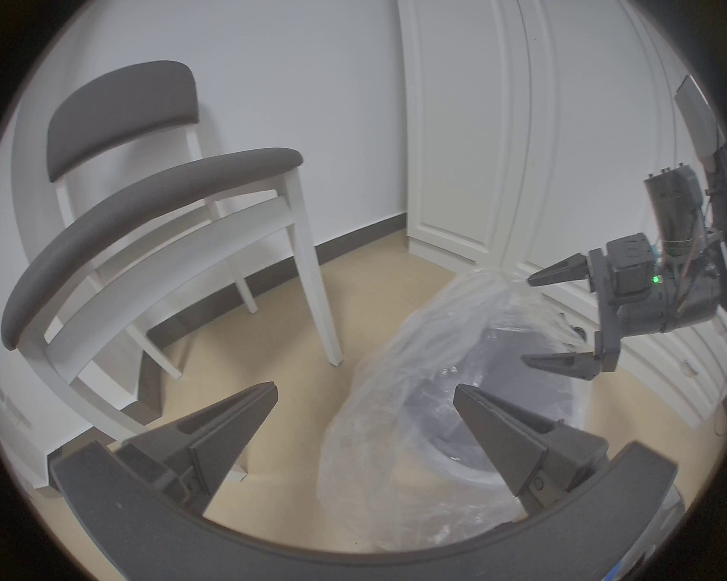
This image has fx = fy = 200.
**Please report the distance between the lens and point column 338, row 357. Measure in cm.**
Maybe 44.6 centimetres.

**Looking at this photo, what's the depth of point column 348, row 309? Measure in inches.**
It's 24.3 inches away.

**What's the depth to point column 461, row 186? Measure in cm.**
I'd say 53.6 centimetres.

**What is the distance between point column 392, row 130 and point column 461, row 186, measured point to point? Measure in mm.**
Roughly 498 millimetres.

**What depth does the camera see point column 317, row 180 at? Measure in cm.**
That's 66.3 centimetres.

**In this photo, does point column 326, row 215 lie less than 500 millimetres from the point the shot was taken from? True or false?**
false

